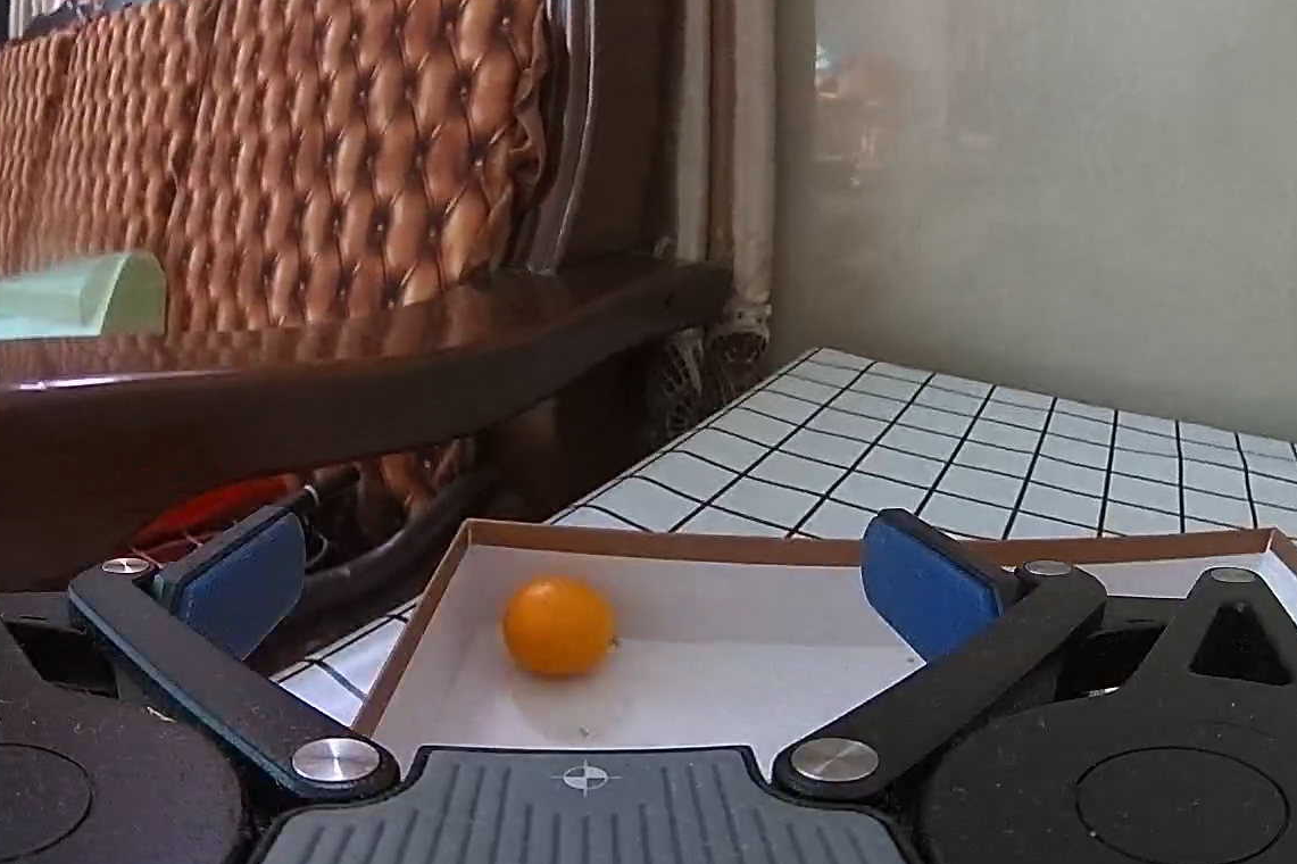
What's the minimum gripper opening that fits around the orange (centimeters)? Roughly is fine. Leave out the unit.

4

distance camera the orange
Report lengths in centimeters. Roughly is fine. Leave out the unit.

27

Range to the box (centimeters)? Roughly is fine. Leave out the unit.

29

